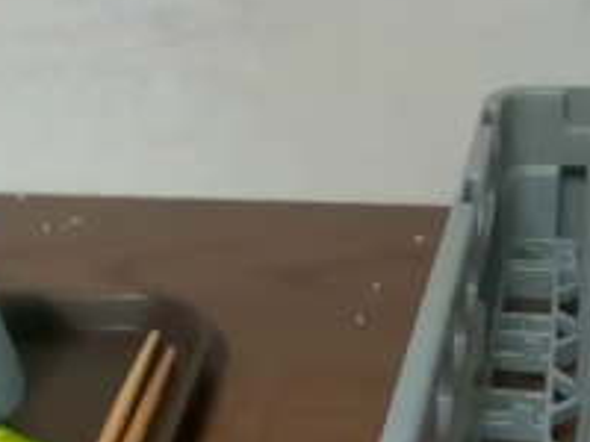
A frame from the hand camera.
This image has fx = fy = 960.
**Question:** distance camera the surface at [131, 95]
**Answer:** Approx. 63.0 cm.

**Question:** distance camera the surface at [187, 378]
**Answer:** Approx. 42.6 cm.

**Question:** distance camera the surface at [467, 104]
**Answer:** Approx. 57.9 cm.

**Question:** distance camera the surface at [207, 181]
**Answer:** Approx. 64.2 cm.

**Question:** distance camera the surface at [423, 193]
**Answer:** Approx. 60.9 cm.

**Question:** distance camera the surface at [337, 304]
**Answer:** Approx. 50.0 cm.

